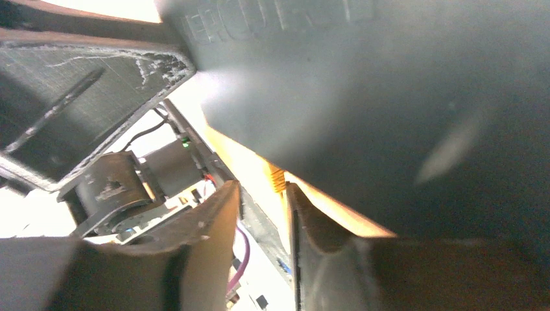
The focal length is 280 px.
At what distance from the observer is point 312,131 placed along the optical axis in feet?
0.214

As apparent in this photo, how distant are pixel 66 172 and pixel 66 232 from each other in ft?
0.720

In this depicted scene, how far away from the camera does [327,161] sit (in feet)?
0.221

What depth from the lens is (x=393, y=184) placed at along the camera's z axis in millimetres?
52

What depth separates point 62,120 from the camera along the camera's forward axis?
11.8 cm

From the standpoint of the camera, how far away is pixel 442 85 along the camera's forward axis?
0.035m

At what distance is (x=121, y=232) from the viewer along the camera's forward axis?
30.3cm

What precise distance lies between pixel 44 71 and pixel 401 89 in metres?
0.128

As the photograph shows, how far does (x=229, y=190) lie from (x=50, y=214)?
27.9 centimetres

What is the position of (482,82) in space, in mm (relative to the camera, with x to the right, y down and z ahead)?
(23, -8, 31)

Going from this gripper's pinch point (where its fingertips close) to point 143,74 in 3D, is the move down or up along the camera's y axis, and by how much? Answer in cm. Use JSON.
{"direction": "up", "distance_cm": 5.2}

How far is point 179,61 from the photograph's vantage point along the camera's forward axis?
4.57 inches

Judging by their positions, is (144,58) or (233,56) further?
(144,58)

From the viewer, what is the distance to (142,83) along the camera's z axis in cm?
11.8

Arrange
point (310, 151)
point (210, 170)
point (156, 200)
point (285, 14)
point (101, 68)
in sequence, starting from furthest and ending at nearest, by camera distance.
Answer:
point (210, 170) > point (156, 200) > point (101, 68) > point (310, 151) > point (285, 14)

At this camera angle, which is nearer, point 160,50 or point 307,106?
point 307,106

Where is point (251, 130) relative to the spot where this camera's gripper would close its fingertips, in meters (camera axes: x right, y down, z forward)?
(-0.001, -0.026, -0.048)

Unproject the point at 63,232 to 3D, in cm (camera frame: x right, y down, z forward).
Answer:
(-22.0, 8.3, 29.0)

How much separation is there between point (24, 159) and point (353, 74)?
0.440 feet

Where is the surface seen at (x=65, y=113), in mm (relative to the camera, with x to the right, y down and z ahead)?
(-88, -17, 117)

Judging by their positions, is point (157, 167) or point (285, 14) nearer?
point (285, 14)

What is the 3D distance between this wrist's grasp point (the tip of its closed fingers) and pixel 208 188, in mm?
237

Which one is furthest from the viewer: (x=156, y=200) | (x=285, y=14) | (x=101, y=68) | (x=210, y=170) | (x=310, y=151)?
(x=210, y=170)

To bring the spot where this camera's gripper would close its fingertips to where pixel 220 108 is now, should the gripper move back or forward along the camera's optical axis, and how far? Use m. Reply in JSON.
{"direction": "back", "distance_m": 0.030}

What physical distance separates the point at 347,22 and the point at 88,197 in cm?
32.8

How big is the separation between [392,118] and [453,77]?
0.012m

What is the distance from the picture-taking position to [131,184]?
0.300 metres
